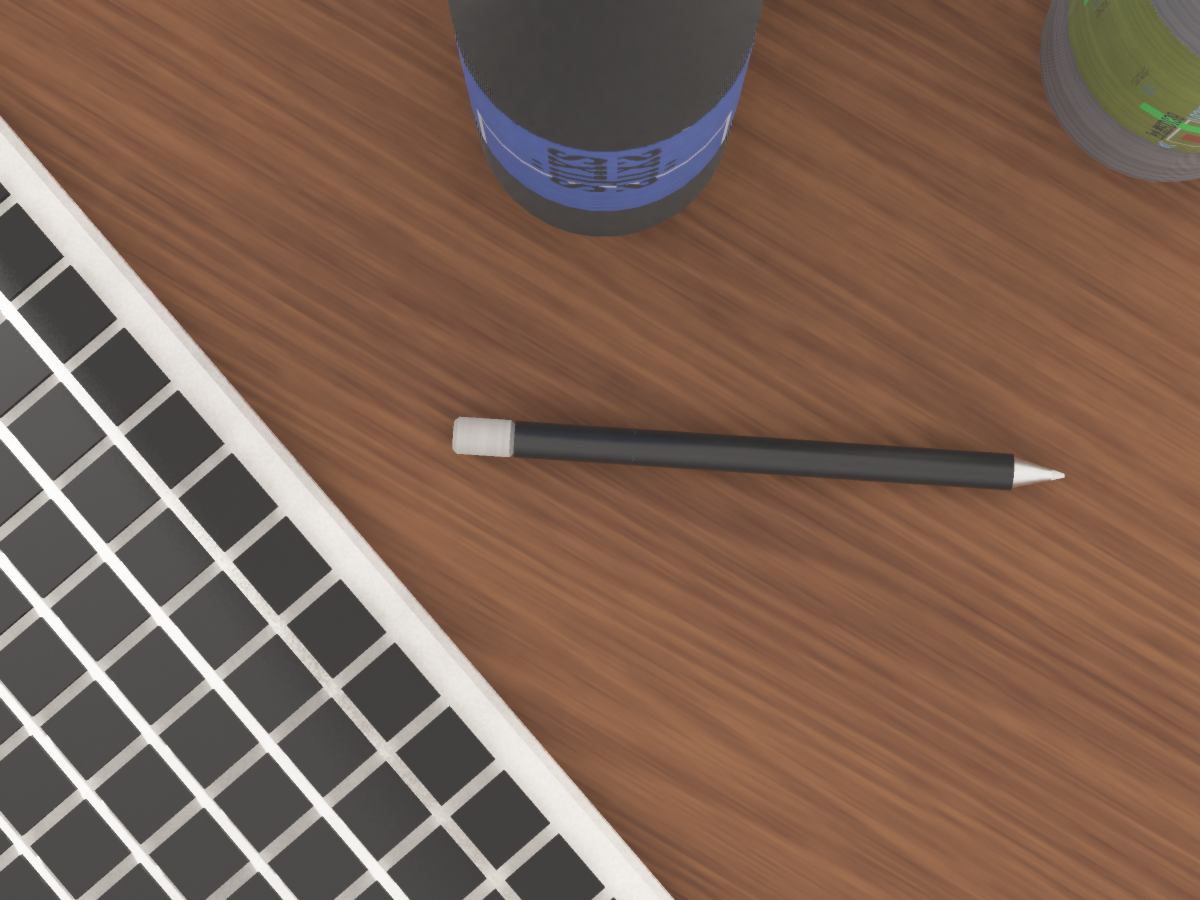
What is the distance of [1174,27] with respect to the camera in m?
0.538

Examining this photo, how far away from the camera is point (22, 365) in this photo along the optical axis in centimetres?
63.5

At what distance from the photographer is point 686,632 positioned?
0.648m

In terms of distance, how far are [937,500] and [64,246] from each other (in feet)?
0.691

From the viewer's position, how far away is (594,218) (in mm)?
626

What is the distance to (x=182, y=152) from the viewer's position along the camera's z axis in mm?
655

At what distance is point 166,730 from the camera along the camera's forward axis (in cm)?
62.9

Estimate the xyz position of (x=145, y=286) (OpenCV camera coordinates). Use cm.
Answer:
(-10.5, -3.8, 64.3)

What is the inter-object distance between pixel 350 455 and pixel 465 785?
0.083 m

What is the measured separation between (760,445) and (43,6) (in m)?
0.199

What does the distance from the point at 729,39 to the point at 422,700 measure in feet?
0.623

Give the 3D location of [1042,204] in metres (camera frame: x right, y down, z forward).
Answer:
(0.104, -0.058, 0.655)

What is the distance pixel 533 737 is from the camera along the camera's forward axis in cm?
63.7

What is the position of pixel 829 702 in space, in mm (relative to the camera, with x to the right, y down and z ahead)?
(53, 59, 647)

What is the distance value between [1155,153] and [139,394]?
0.236m

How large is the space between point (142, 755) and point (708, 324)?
0.164 m

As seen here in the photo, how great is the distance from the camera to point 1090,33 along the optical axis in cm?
59.5

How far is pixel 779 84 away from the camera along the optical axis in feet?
2.155
